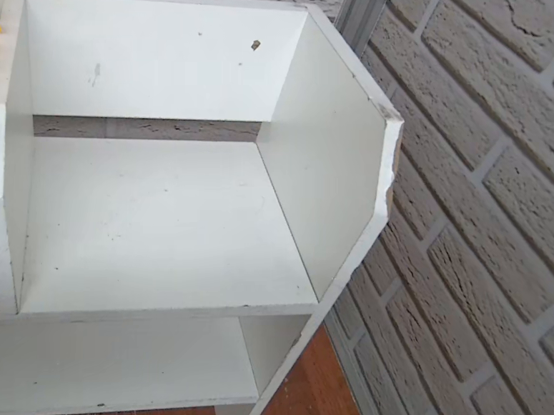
Q: How far do you reckon point (283, 171) is from the shelves at pixel (327, 174)? Round it. Spell it out.
A: six centimetres
Q: Seen from the camera, which is farther off, the shelves at pixel (327, 174) or point (327, 398)?
A: point (327, 398)
Q: Do you think point (526, 208) or point (317, 65) is closer to the camera?
A: point (317, 65)
